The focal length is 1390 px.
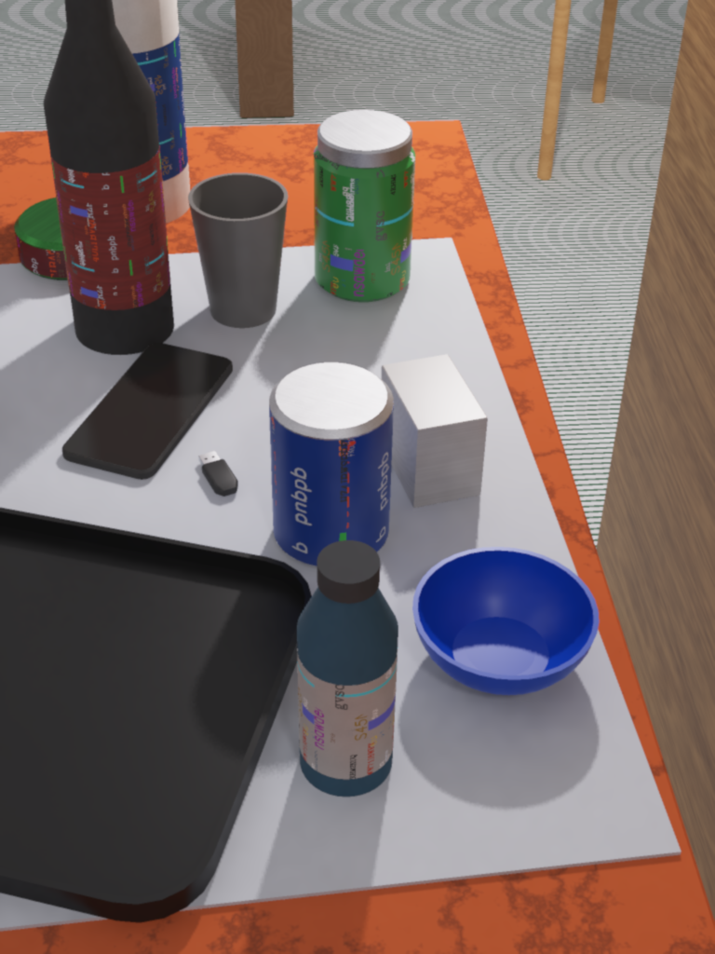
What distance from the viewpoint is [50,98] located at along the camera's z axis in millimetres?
931

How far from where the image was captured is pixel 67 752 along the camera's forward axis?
74.7 centimetres

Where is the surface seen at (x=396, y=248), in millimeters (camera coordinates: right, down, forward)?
(30, -177, 1073)

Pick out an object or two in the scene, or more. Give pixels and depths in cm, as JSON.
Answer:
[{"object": "bottle", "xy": [346, 674], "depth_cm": 67.0}, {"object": "phone", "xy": [148, 411], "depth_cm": 97.3}]

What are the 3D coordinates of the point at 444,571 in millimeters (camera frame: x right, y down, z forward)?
(51, 56, 816)

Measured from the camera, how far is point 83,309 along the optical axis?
1.024 meters

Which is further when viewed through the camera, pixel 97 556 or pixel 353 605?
pixel 97 556

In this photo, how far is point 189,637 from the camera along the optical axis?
81.4 centimetres

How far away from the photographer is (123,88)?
92.2cm

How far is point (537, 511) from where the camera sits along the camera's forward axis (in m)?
0.909

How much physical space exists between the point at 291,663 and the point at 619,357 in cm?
154.5

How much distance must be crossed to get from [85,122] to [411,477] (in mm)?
320

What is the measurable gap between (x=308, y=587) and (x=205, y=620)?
64 millimetres

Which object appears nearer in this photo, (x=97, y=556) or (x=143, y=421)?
(x=97, y=556)

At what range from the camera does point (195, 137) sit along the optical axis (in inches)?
52.15

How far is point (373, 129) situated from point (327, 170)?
0.161 ft

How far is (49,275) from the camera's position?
3.652ft
